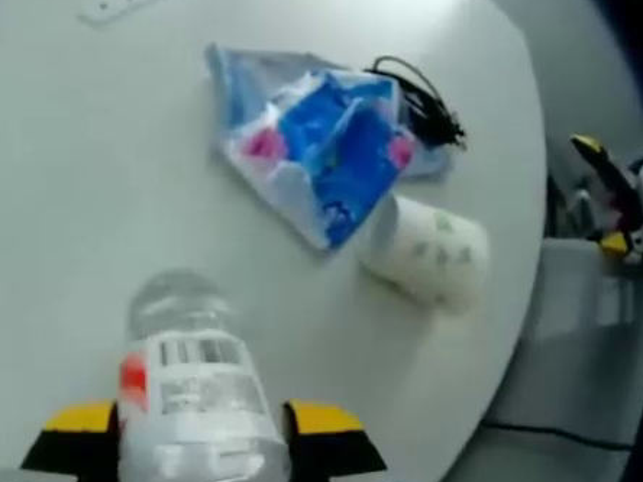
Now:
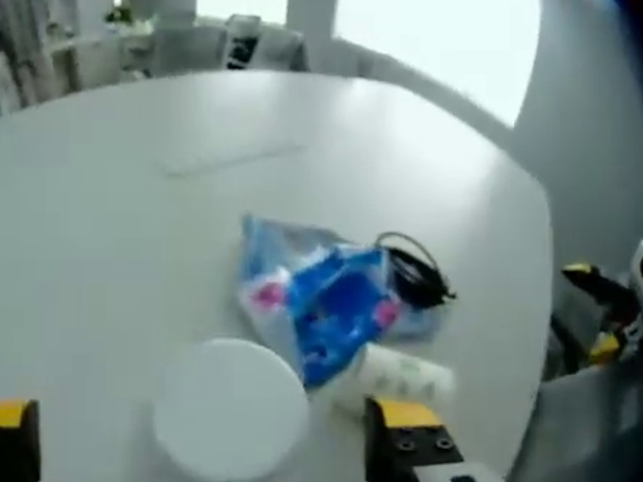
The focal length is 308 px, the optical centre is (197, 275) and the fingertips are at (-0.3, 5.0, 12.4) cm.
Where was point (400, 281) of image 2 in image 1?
[412, 116]
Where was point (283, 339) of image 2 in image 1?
[296, 201]
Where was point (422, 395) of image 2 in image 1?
[460, 263]
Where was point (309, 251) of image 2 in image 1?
[296, 80]
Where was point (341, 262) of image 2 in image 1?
[340, 94]
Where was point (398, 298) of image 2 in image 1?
[412, 136]
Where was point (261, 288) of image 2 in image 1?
[253, 137]
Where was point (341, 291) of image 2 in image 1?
[351, 132]
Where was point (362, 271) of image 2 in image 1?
[372, 106]
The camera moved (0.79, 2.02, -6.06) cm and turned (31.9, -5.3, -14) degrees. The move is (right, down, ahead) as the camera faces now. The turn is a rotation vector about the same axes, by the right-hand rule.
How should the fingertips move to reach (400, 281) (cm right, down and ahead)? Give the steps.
Same point in image 1: (412, 116)
Lens distortion: too large to triangulate
Depth by eye ~ 26.3 cm
Right of the camera ~ 20.5 cm
Down from the camera ~ 0.6 cm
From the fingertips = (right, down, depth) - fingertips = (20.5, 0.6, 26.3) - (-0.3, 5.0, 12.4) = (20.8, -4.4, 13.9) cm
Between the fingers? no
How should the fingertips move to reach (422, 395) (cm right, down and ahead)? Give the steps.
Same point in image 1: (460, 263)
Lens distortion: too large to triangulate
Depth by eye ~ 15.8 cm
Right of the camera ~ 15.4 cm
Down from the camera ~ 8.3 cm
From the fingertips = (right, down, depth) - fingertips = (15.4, 8.3, 15.8) - (-0.3, 5.0, 12.4) = (15.7, 3.3, 3.4) cm
Between the fingers? no
